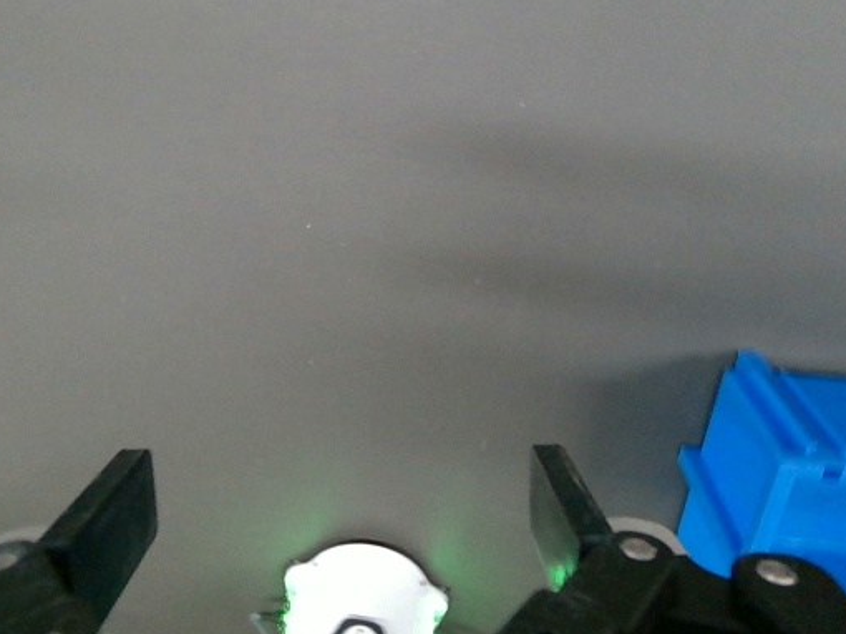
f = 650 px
From the tips of the fingers, how far is it to the blue bin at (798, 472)?
Answer: 440 mm.
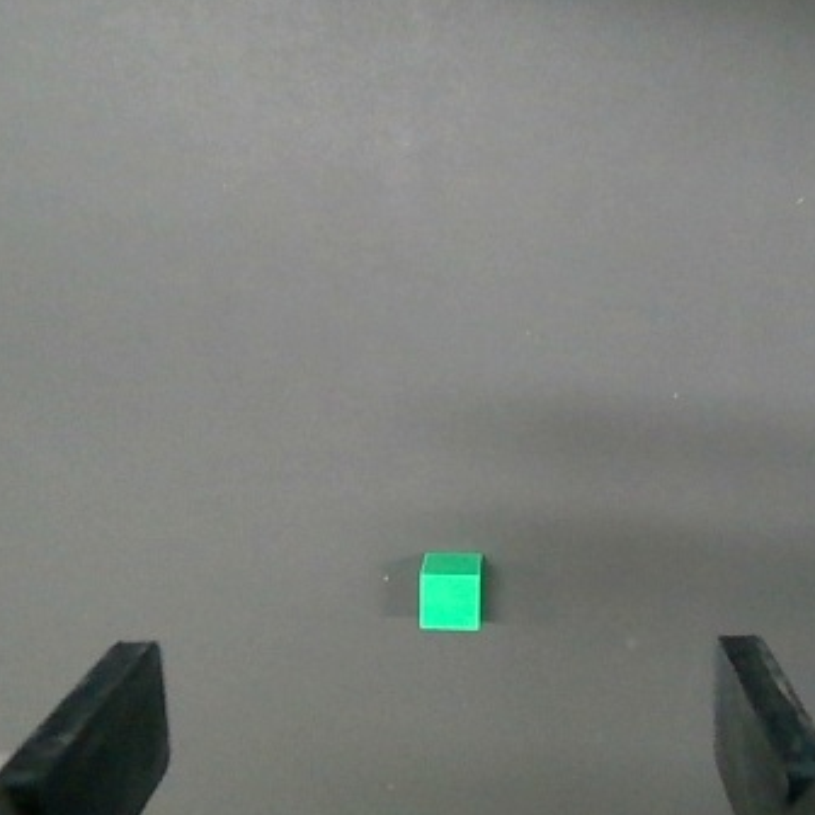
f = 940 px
From the tips of the fingers, how far is it to the green cube?
Answer: 409 mm.
